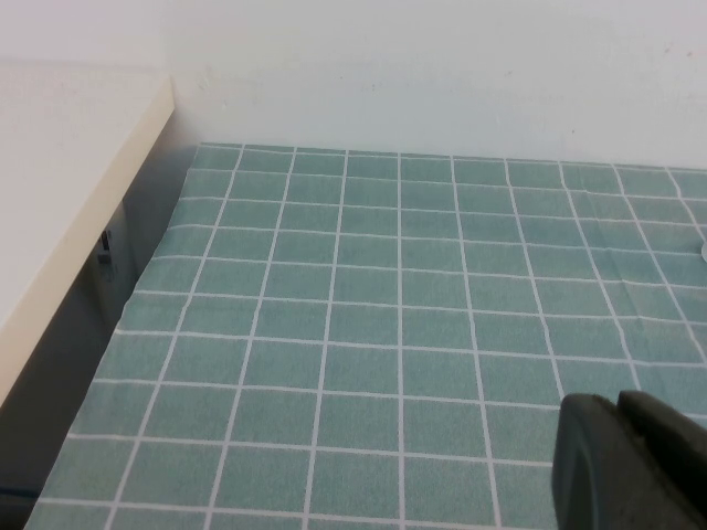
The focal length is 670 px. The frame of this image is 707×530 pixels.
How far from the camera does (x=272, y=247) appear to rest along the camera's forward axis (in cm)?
50.5

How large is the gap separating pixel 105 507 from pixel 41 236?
0.549 ft

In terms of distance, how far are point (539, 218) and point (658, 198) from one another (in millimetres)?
114

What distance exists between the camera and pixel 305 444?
36.8cm

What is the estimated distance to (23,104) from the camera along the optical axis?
1.761ft

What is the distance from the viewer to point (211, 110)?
61.3 cm

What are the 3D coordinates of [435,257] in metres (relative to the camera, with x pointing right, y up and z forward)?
(0.060, 0.011, 0.503)

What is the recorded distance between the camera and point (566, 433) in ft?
0.363

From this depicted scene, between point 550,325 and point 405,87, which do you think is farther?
point 405,87

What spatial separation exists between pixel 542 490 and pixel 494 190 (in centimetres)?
29.5

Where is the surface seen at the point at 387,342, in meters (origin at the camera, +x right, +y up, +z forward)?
(0.020, -0.045, 0.431)

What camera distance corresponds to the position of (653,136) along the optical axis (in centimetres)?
60.8

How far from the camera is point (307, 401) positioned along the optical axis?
15.40 inches

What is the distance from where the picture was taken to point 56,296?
0.399 m

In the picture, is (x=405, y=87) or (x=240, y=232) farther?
(x=405, y=87)

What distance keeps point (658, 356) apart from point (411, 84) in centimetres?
30.5

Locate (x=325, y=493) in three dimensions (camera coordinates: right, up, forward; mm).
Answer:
(-15, -113, 345)

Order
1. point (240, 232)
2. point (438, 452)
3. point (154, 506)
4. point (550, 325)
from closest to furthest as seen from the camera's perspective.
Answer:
point (154, 506), point (438, 452), point (550, 325), point (240, 232)

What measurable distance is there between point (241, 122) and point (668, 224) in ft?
1.241

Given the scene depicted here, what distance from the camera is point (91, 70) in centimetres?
59.1

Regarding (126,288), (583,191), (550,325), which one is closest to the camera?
(550,325)

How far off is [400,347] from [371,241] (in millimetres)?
116
